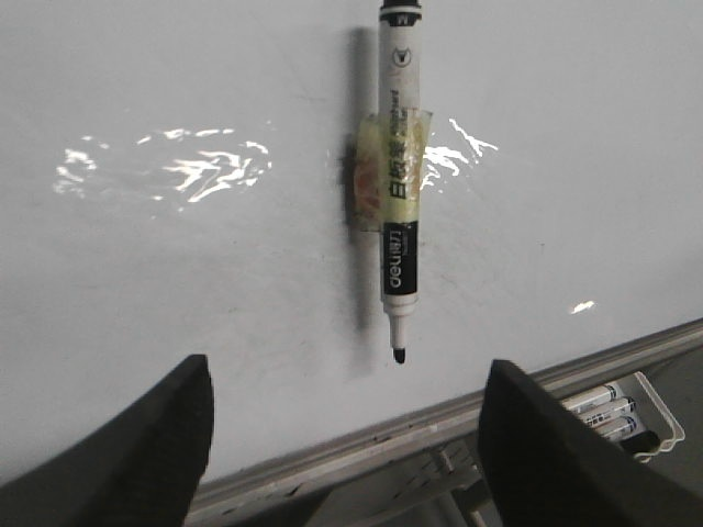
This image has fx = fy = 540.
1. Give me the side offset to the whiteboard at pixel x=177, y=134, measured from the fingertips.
left: 5.4 cm
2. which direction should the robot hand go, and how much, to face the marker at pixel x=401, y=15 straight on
right: 1.8 cm and up: 7.9 cm
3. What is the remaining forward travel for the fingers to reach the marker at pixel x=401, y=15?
~10.0 cm
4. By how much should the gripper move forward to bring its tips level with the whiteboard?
~7.8 cm
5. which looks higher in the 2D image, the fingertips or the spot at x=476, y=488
the fingertips
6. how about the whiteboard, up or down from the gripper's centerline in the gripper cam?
up
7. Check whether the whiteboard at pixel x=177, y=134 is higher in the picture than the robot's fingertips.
yes
